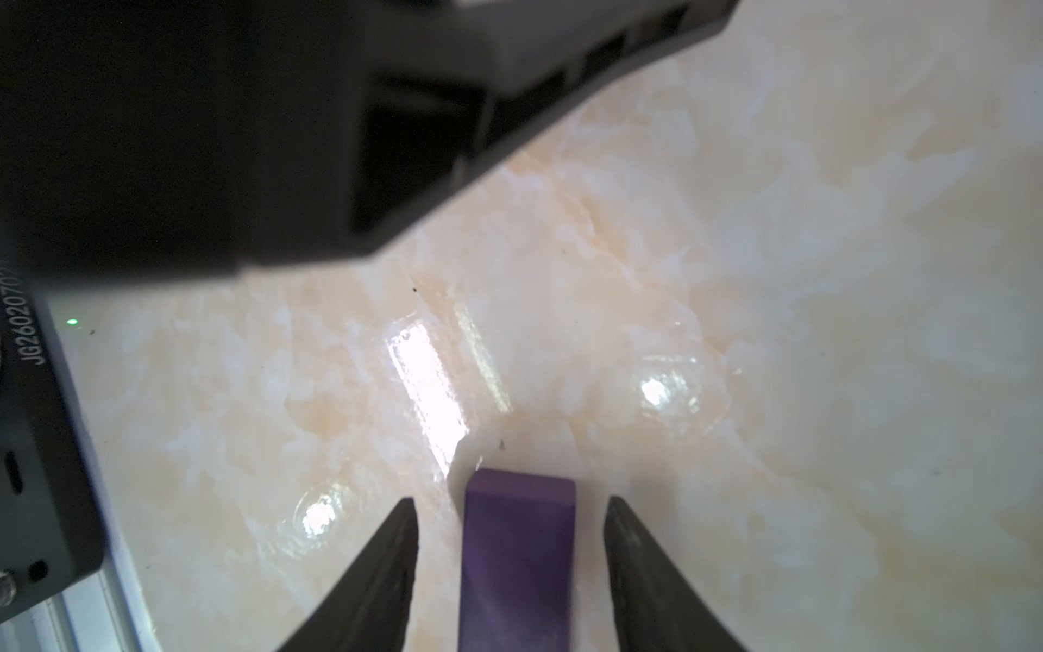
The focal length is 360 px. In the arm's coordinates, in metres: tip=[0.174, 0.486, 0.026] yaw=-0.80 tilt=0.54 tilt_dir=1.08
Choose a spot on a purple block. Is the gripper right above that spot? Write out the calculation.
Purple block: pixel (516, 564)
Where the gripper would land: (511, 520)
Offset right in the image ≈ 0.002 m
Offset up in the image ≈ -0.009 m
Image right, in the arm's axes = (cos(yaw), sin(yaw)) = (cos(-0.80), sin(-0.80)) = (0.697, -0.717)
Image up, in the arm's axes = (-sin(yaw), cos(yaw)) = (0.717, 0.697)
Move = offset right × image right + offset up × image up = 0.002 × (0.697, -0.717) + (-0.009) × (0.717, 0.697) = (-0.005, -0.008) m
Target = tip + move = (0.174, 0.486) + (-0.005, -0.008) = (0.169, 0.478) m
Length of the move = √((-0.005)² + (-0.008)²) = 0.009 m
Lined up (within 0.02 m)? 0.009 < 0.02, so yes
